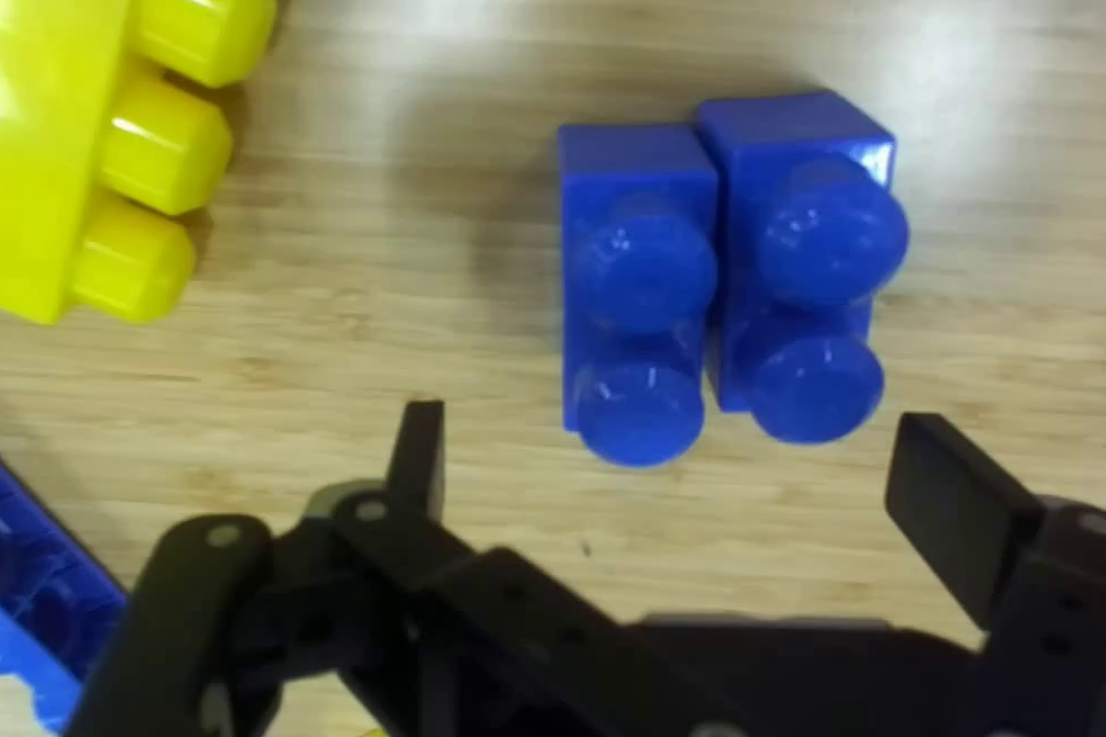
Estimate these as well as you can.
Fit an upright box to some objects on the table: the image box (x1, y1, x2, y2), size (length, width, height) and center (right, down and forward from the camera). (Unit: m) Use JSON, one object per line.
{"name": "blue toy block", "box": [558, 125, 719, 467], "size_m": [0.057, 0.030, 0.060], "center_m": [0.017, -0.021, 0.184]}

